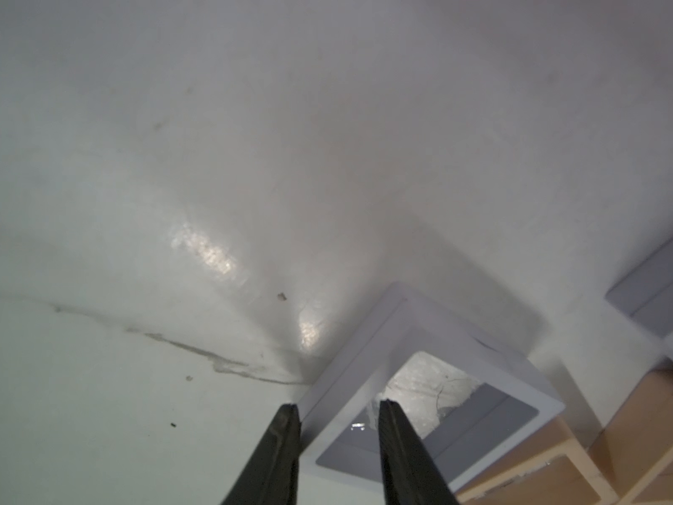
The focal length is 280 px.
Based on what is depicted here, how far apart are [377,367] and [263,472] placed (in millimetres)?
37

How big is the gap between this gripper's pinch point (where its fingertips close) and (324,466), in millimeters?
20

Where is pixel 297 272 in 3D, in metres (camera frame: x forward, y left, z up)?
(0.085, 0.012, -0.006)

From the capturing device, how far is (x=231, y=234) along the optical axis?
7.7 cm

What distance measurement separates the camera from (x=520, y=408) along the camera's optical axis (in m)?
0.104

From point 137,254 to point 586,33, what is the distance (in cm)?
12.0

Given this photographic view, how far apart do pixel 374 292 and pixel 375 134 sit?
0.147 ft

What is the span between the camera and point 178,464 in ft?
0.397

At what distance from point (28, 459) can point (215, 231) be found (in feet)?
0.411

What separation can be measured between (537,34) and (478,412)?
12.1 cm

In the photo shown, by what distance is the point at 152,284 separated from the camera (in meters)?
0.081

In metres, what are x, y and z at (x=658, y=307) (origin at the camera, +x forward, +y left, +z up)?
(0.096, -0.107, -0.017)

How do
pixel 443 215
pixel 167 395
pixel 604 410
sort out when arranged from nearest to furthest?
pixel 443 215
pixel 167 395
pixel 604 410

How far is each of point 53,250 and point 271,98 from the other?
0.069 m

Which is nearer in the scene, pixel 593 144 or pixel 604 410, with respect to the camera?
pixel 593 144

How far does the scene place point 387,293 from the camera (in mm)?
90

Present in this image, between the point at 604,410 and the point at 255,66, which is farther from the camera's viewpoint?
the point at 604,410

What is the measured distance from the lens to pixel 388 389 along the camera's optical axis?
0.372 feet

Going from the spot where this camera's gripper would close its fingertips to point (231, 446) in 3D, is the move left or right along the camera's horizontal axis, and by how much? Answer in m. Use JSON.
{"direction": "left", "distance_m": 0.043}

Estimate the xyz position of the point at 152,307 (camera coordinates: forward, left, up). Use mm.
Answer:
(84, 56, -16)

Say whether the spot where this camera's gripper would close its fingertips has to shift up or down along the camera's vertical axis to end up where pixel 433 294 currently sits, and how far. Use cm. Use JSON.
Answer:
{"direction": "up", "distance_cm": 3.8}

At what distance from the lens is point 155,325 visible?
8.7 centimetres

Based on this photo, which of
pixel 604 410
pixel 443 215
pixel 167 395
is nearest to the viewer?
pixel 443 215

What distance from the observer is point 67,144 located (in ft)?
0.205

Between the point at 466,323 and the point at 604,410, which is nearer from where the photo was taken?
the point at 466,323

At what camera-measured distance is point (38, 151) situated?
0.205 ft

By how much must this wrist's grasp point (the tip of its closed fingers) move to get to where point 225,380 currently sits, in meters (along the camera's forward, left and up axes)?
(0.007, 0.038, 0.007)
